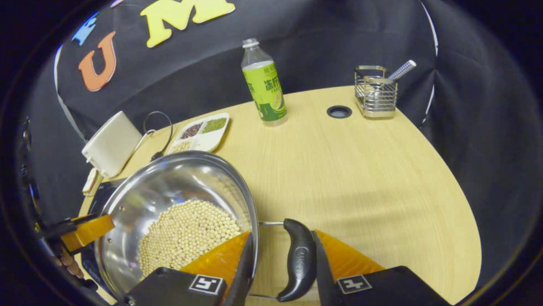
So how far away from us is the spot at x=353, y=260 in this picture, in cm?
About 8.0 cm.
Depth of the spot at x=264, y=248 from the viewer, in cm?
About 18.4 cm.
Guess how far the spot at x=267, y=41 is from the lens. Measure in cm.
About 47.3 cm.
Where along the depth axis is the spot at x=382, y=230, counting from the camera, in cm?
About 15.7 cm.
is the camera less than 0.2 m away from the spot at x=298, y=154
No.
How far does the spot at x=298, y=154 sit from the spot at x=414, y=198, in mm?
About 197 mm.
